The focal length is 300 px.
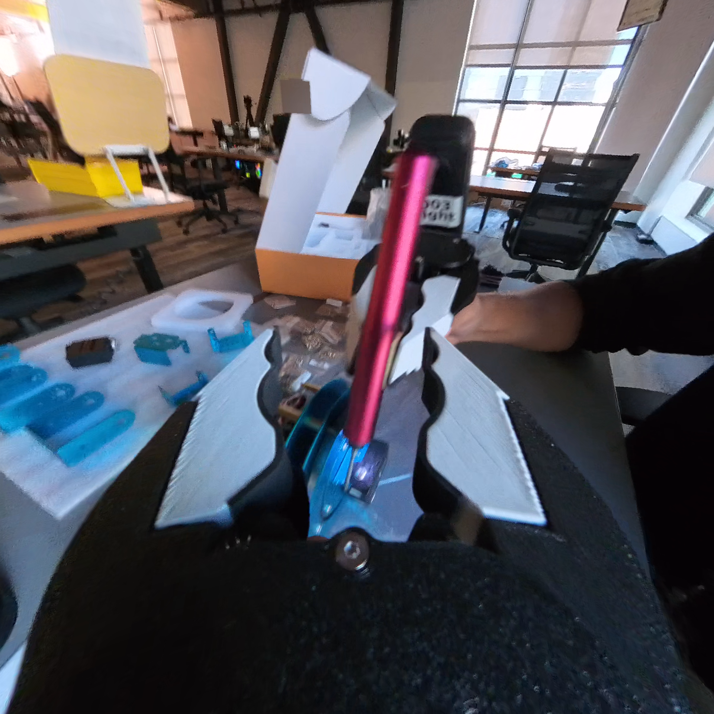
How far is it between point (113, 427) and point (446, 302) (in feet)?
1.102

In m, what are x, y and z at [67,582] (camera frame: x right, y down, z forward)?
(-0.049, 0.038, 0.051)

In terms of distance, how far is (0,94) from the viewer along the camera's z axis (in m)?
4.708

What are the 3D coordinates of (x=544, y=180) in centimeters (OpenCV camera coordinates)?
(117.0, -109.8, 186.4)

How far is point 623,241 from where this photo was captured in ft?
13.139

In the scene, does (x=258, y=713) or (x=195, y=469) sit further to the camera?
(x=195, y=469)

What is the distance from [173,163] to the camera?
3230 millimetres

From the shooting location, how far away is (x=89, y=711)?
0.036m

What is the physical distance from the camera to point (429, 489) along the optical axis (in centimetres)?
7.3

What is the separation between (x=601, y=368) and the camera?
17.93 inches

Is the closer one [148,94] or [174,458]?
[174,458]

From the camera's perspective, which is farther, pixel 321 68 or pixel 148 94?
pixel 148 94

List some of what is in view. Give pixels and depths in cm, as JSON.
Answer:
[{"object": "white foam tray", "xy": [116, 386], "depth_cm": 35.9}, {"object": "blue metal bracket assembly", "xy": [328, 494], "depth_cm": 19.5}, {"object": "screwdriver", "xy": [394, 270], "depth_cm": 13.8}, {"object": "orange-and-white box", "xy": [309, 270], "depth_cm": 54.7}]

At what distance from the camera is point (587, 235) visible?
1922 millimetres

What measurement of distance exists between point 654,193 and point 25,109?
31.138ft

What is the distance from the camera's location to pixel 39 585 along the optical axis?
0.689ft

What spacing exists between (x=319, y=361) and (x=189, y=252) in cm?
300.4

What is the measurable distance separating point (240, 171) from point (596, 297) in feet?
18.587
